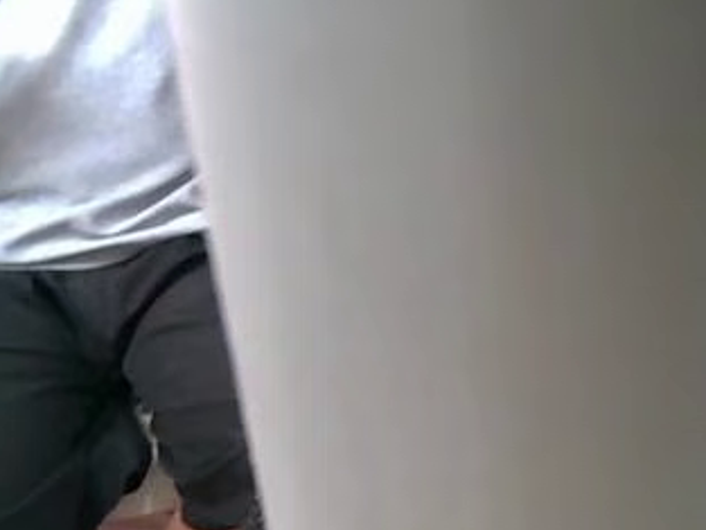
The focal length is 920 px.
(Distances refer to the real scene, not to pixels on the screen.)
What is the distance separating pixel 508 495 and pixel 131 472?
84.4 centimetres

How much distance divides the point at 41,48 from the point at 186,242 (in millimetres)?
197

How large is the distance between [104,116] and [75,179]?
63 mm

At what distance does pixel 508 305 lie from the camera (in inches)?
1.85

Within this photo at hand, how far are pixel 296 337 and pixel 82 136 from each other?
2.772ft

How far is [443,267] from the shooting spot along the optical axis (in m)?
0.05

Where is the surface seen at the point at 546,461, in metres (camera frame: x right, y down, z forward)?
(0.011, 0.011, 0.049)

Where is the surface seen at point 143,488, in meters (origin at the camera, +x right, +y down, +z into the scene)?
(-0.195, 0.211, 0.874)

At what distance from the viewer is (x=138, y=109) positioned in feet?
2.82

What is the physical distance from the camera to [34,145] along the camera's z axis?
0.86m

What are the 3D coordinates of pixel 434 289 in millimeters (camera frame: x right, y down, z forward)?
(4, 1, 48)

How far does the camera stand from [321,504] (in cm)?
5.8

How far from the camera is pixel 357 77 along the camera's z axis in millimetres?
48

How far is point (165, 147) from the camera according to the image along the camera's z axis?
87.3cm

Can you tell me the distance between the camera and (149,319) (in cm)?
86.0

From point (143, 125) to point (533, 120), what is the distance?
849mm

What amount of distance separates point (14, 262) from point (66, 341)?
0.08 m

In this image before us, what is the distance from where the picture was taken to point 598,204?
0.04 meters
